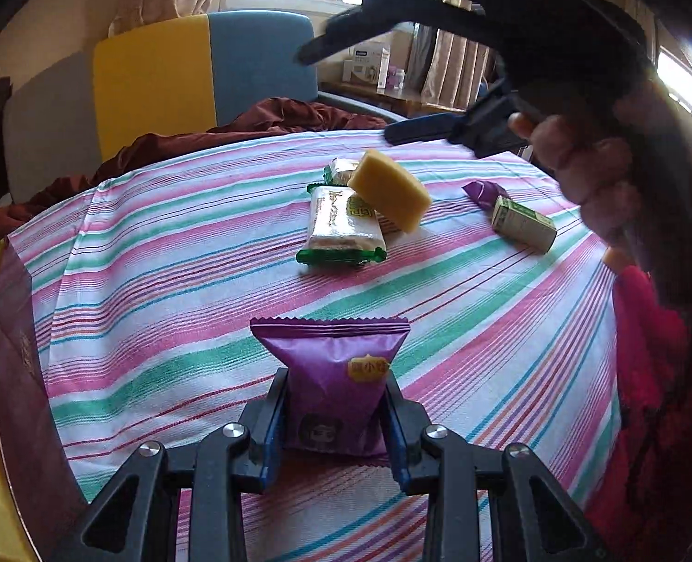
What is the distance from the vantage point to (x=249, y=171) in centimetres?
29.2

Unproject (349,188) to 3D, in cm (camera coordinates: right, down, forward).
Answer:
(0.3, -7.9, 23.4)

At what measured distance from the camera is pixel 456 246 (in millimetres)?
232

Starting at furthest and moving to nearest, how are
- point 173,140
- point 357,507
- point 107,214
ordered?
point 173,140
point 107,214
point 357,507

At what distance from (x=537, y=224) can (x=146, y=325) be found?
13.42 inches

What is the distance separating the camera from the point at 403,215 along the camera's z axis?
8.49 inches

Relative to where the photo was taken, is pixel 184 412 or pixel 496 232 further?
pixel 496 232

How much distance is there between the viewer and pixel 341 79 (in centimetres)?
115.4

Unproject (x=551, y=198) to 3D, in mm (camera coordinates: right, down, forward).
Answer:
(390, -163, 422)

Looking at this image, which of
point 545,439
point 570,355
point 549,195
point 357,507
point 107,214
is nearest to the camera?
point 357,507

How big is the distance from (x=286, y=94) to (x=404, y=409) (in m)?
1.012

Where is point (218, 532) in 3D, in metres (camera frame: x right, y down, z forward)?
(-0.024, 0.048, 0.035)

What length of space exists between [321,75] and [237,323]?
4.547ft

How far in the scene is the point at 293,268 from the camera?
183 mm

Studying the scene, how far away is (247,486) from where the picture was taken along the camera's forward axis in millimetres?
56

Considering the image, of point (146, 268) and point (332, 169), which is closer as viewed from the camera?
point (146, 268)

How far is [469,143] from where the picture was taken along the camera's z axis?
0.176m

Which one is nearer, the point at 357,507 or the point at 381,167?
the point at 357,507

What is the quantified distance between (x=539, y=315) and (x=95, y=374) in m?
0.300

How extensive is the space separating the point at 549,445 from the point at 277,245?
21.7 cm

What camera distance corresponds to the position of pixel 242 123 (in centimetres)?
48.4

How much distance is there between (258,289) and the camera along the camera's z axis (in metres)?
0.165

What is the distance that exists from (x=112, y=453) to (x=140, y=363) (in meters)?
0.052
